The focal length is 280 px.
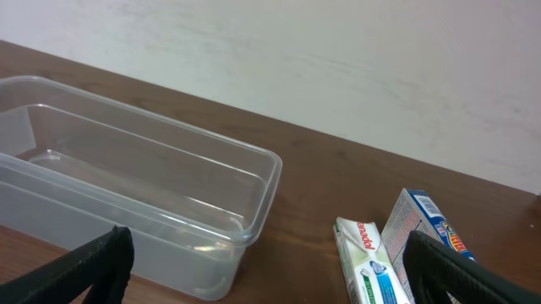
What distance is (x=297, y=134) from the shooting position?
572mm

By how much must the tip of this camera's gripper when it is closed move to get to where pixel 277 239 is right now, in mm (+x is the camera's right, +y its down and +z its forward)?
(12, 69, 226)

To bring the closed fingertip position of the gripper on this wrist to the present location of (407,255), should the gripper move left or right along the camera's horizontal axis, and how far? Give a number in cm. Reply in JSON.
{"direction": "right", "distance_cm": 4.8}

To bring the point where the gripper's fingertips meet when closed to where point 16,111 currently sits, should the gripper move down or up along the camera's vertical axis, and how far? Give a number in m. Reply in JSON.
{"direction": "up", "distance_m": 0.078}

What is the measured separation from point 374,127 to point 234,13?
1.203 feet

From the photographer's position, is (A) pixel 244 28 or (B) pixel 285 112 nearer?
(A) pixel 244 28

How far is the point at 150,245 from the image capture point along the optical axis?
0.730ft

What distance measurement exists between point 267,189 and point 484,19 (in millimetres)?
496

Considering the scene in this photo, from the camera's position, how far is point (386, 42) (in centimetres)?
50.3

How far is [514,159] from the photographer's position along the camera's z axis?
1.867 feet

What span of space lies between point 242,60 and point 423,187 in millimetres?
432

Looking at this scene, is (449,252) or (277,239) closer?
(449,252)

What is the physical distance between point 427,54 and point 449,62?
0.043 metres

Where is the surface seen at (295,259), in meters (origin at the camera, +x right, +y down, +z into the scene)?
(0.030, 0.121, 0.303)

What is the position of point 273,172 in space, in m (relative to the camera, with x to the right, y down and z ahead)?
(0.005, 0.022, 0.276)

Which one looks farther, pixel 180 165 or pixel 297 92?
pixel 297 92

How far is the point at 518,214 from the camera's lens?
0.510m

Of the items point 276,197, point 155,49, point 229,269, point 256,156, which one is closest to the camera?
point 229,269

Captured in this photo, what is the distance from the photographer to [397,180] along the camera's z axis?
0.510 meters

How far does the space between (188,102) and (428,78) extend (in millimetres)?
479

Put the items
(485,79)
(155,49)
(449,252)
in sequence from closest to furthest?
(449,252) → (485,79) → (155,49)

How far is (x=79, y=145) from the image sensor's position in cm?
34.8

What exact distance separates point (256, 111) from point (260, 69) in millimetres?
94

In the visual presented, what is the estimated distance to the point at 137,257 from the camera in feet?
0.778

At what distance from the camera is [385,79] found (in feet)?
1.756

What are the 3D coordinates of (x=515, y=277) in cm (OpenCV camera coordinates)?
(33.0, 16.9, 36.3)

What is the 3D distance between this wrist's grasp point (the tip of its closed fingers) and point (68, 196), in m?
0.201
